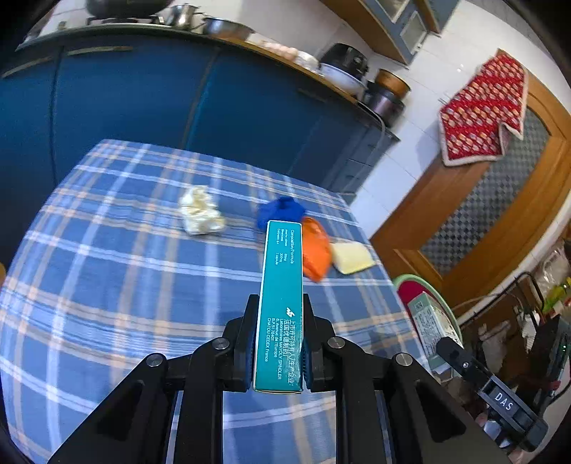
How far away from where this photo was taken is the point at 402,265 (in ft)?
4.231

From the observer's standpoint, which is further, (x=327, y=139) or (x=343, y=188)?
(x=343, y=188)

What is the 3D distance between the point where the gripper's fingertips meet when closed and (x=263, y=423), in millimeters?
117

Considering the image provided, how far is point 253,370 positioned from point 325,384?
0.102 feet

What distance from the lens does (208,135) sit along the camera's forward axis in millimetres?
546

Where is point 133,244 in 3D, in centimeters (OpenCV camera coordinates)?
(-16.1, 0.1, 20.2)

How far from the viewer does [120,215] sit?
21.7 centimetres

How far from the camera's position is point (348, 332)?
24.7 centimetres

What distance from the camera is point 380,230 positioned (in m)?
1.375

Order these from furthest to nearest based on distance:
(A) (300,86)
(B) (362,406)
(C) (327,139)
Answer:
(C) (327,139) → (A) (300,86) → (B) (362,406)

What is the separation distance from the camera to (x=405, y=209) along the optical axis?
1.200 m

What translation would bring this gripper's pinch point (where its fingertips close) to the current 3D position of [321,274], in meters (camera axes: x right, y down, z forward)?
(0.053, 0.004, 0.148)

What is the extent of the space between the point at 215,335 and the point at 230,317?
0.083 ft

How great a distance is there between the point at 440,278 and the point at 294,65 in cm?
138.1

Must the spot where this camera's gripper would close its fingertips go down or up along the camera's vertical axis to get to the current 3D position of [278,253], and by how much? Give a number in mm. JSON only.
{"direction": "up", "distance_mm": 30}

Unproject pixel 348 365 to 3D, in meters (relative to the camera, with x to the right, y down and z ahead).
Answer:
(0.024, 0.043, 0.066)

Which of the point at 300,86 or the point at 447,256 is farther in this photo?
the point at 447,256

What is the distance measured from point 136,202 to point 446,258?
1.494 meters

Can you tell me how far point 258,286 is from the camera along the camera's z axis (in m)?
0.242

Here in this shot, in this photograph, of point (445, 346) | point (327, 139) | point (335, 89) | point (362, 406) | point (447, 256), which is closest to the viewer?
point (362, 406)

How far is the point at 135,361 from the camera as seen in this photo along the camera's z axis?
0.131 metres

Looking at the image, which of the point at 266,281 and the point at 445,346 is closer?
the point at 266,281

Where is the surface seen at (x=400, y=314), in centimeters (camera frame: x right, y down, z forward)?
(19.9, 11.6, 31.3)

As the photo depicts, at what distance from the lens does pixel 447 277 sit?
109.0cm

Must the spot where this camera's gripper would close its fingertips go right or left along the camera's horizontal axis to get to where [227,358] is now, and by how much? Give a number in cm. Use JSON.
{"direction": "left", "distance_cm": 2.0}

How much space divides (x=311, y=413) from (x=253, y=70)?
691mm
